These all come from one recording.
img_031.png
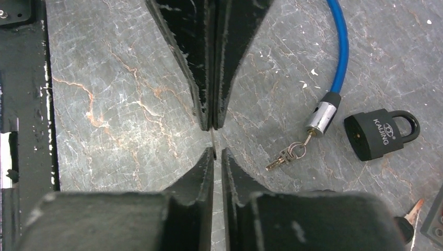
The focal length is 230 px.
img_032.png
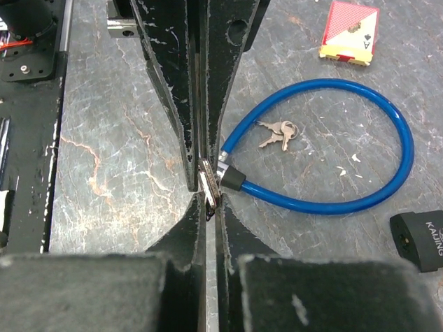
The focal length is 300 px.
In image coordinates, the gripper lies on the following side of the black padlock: left.
